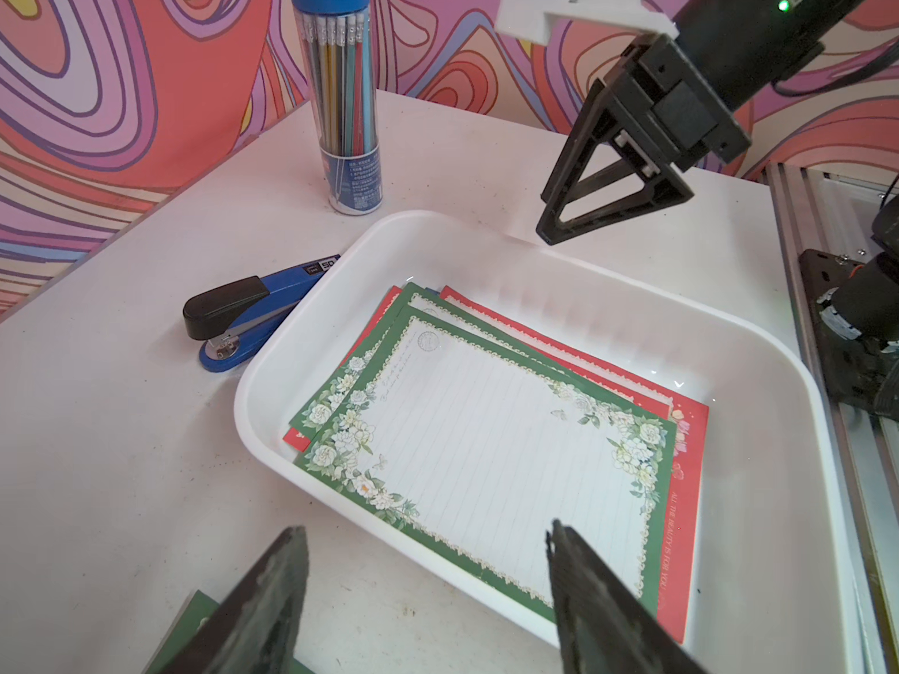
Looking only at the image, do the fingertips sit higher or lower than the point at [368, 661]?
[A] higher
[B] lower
A
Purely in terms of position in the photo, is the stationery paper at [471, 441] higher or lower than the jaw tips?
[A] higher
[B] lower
A
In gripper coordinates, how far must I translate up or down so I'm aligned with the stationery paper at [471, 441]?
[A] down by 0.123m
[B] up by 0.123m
A
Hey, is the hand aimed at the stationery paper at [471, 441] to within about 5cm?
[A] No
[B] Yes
A
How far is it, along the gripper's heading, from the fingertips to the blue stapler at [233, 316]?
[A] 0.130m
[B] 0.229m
B
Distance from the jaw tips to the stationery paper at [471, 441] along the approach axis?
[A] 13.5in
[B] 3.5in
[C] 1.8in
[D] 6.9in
D
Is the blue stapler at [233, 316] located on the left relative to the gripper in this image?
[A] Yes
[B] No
A
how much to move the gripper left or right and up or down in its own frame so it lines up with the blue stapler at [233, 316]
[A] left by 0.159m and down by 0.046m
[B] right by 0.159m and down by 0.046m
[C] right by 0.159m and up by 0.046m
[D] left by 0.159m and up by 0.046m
A
